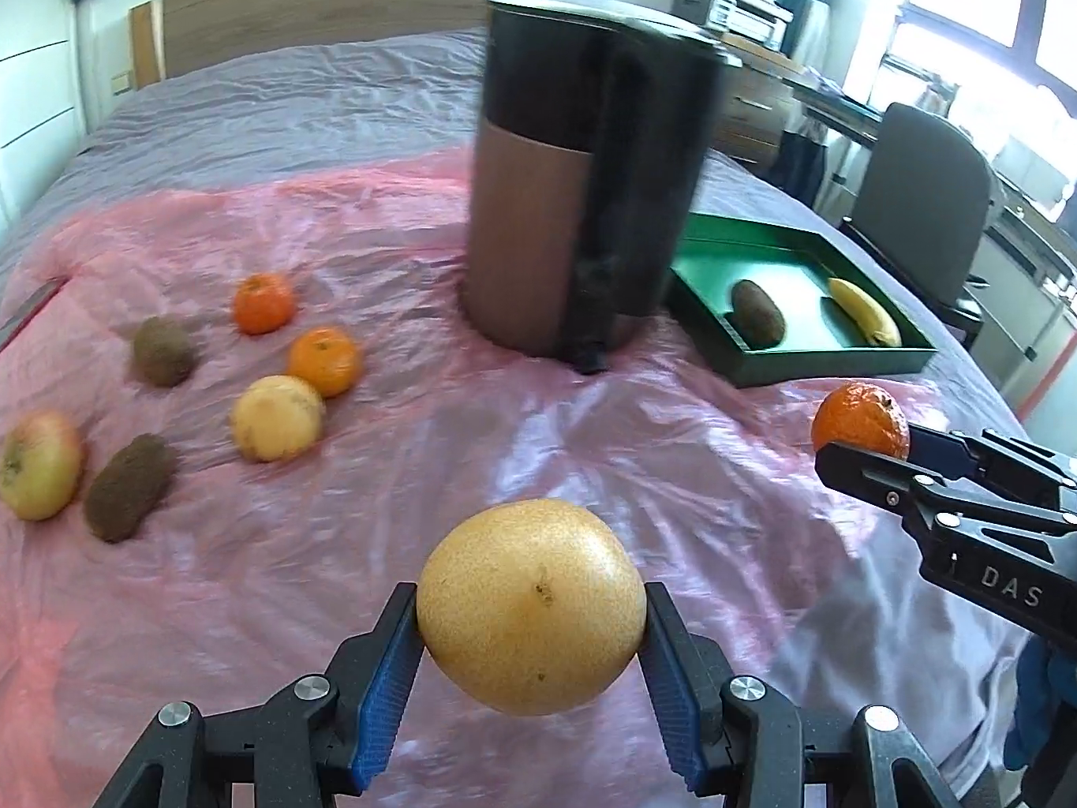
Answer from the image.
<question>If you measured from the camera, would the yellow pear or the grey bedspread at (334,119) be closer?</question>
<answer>yellow pear</answer>
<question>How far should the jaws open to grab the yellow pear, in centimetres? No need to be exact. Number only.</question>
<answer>5</answer>
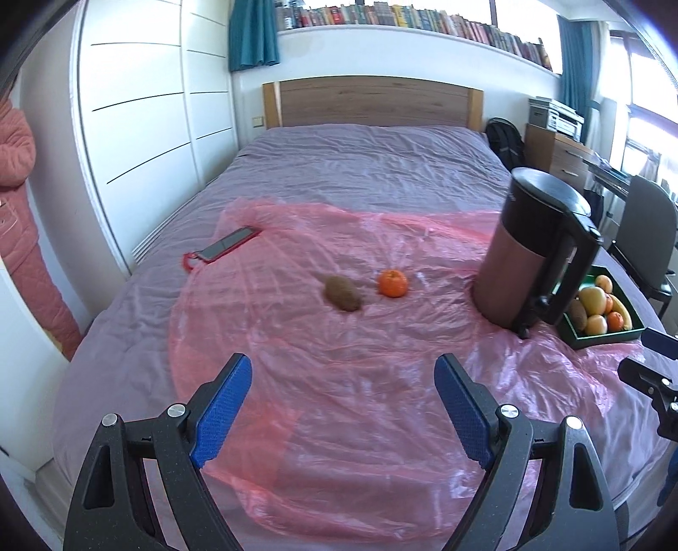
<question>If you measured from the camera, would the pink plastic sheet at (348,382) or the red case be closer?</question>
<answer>pink plastic sheet</answer>
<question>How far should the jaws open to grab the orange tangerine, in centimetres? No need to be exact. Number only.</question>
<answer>5</answer>
